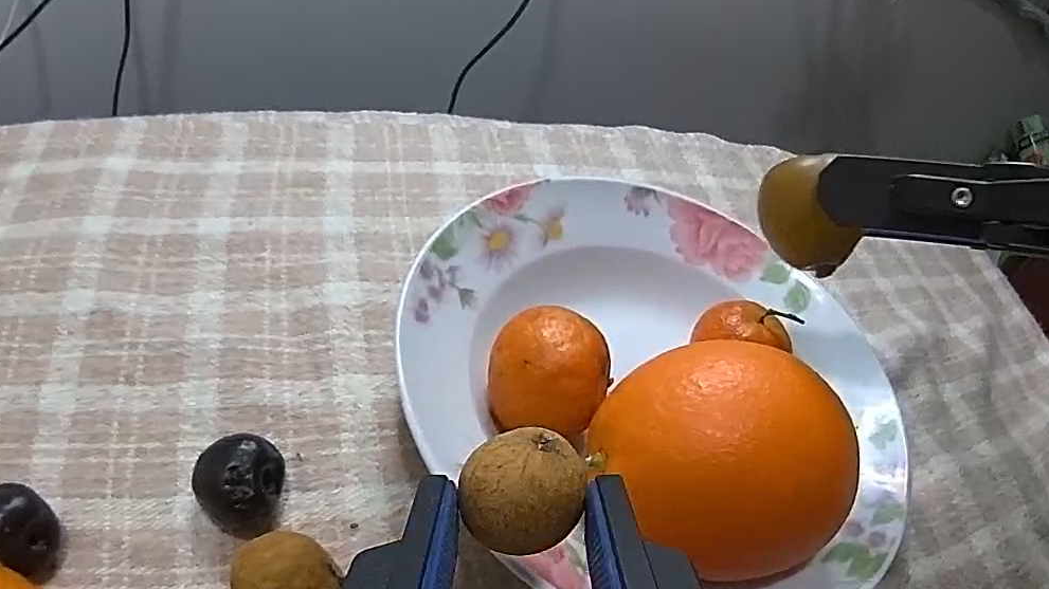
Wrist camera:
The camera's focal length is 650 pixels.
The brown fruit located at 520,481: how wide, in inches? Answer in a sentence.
The brown fruit located at 520,481 is roughly 0.9 in across.

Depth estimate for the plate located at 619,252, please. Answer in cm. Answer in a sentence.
The plate located at 619,252 lies at roughly 24.5 cm from the camera.

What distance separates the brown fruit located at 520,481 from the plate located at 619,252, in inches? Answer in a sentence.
The Euclidean distance from the brown fruit located at 520,481 to the plate located at 619,252 measures 5.8 in.

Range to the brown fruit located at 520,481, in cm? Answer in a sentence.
Looking through the camera, the brown fruit located at 520,481 is about 11.4 cm away.

